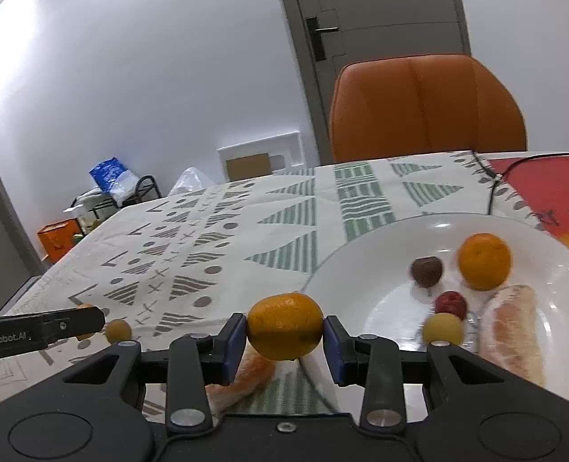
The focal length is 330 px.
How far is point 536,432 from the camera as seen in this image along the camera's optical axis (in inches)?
1.59

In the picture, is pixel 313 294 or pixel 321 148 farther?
pixel 321 148

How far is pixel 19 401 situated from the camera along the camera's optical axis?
1.86 inches

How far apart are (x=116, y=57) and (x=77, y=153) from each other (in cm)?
74.0

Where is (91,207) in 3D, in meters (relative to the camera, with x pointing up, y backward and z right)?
(0.163, -1.916, -1.250)

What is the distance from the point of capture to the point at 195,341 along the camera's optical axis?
9.3cm

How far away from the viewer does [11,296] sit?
6.676ft

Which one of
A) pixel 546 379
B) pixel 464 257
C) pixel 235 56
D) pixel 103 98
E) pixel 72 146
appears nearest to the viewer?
pixel 546 379

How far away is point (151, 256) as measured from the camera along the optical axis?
1.306ft

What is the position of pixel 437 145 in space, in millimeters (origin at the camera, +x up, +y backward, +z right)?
(207, -721, 364)

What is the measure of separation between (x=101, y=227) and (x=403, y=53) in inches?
59.89

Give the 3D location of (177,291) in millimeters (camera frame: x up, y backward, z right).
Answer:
(-60, -319, -107)

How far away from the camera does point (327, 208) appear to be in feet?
1.30

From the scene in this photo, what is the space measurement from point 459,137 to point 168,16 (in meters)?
1.60

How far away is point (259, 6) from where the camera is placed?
1395 mm

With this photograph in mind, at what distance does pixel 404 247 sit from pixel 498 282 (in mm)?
82

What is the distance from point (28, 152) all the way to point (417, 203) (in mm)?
2753

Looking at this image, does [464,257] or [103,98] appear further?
[103,98]

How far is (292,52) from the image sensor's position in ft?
4.92

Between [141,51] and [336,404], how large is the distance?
1986mm

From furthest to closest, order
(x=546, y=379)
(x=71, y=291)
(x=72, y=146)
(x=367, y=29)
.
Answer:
(x=72, y=146), (x=367, y=29), (x=71, y=291), (x=546, y=379)

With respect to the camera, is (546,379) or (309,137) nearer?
(546,379)

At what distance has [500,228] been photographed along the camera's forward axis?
0.746ft
